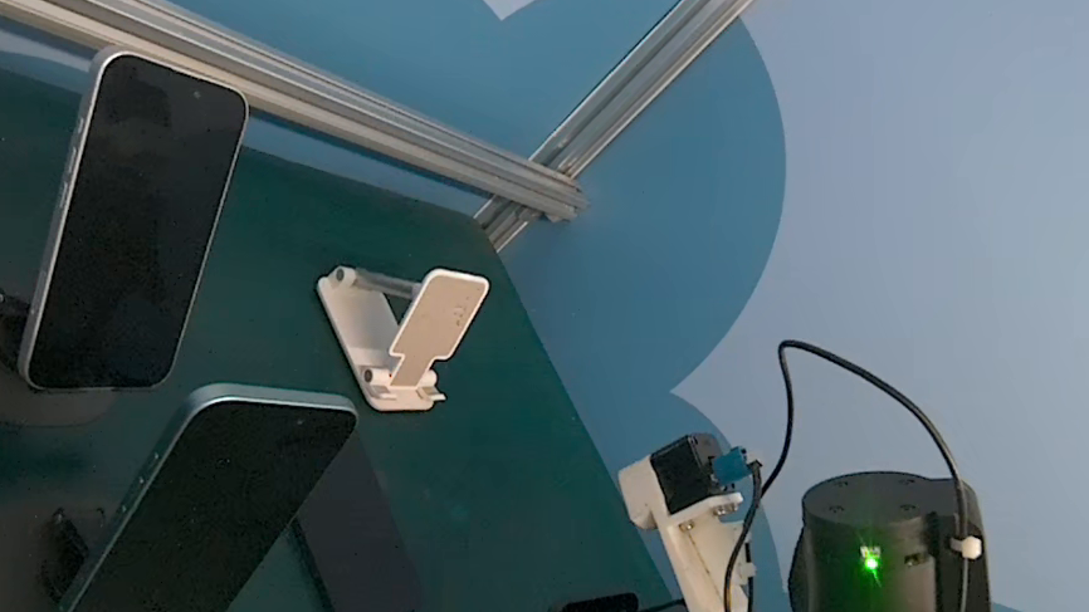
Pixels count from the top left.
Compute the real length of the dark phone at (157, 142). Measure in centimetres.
That's around 14.0 cm.

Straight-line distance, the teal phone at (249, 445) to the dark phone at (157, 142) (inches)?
Roughly 5.6 in.

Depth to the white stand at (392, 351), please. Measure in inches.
Around 24.4 in.

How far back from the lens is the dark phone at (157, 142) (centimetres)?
Depth: 35.9 cm.

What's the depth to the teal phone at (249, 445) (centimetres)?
Somewhere near 30.6 cm.

